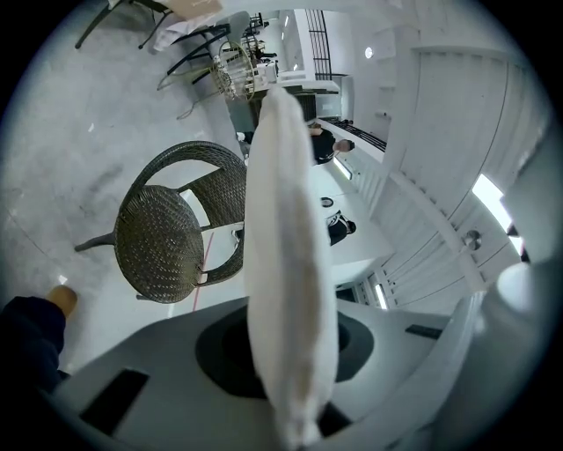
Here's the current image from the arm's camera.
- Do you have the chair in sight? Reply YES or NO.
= YES
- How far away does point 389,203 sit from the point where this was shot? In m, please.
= 1.99
